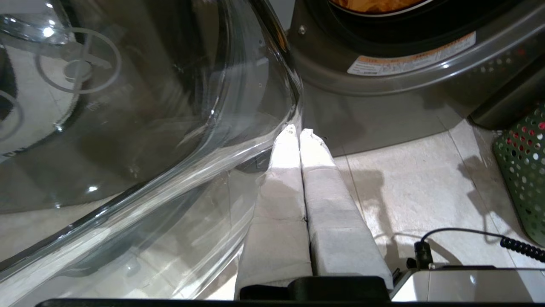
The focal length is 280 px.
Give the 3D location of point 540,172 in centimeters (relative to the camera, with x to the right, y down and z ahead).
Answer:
(67.0, 3.9, 68.3)

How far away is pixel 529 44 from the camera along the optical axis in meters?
0.53

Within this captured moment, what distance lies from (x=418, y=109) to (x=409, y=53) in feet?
0.60

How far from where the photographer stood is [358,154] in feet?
2.72

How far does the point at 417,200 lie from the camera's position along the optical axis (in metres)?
0.77

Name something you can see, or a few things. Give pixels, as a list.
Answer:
- open glass door (149,128)

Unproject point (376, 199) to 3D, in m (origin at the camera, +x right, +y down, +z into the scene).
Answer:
(0.292, 0.120, 0.773)

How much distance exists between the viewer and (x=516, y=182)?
75.8 centimetres

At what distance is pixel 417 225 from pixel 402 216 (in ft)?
0.14

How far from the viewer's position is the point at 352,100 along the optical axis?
564 millimetres

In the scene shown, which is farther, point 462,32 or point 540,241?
point 540,241

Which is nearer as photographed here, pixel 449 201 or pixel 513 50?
pixel 513 50

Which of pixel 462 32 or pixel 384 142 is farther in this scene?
pixel 384 142

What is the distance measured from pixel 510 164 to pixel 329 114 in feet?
1.94

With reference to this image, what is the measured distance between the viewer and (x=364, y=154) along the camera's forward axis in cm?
83.0

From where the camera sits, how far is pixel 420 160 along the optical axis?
82.0 centimetres

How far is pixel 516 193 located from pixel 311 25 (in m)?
0.77

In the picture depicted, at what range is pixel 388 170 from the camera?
0.81 meters
